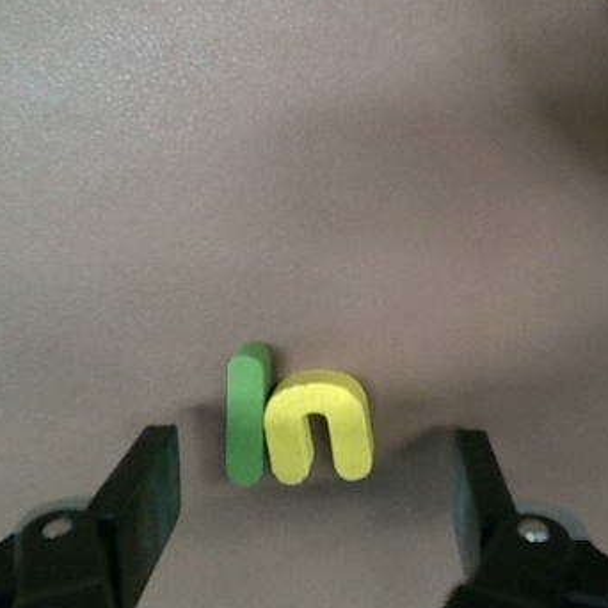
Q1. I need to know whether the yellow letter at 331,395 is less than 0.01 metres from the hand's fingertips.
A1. no

